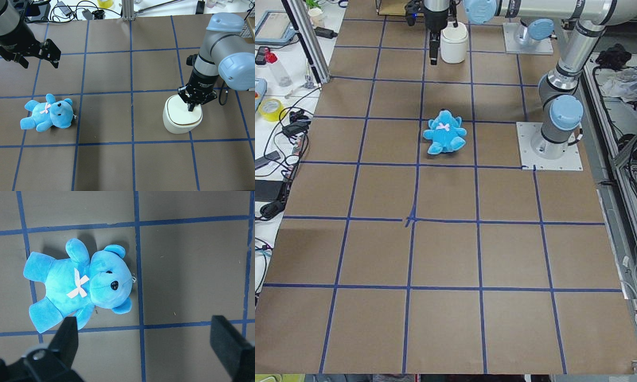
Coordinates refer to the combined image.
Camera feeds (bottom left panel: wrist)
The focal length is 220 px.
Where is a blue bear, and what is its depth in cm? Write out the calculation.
Location: (84, 285)
Opposite edges: (65, 245), (88, 319)
Apparent span = sqrt((88 - 65)**2 + (319 - 245)**2) = 77 px
True span ~ 15.1 cm
Depth = focal length * true span / apparent span = 220 * 15.1 / 77 = 43.1 cm
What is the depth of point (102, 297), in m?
0.400
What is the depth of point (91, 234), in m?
0.461
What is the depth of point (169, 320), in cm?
49.0
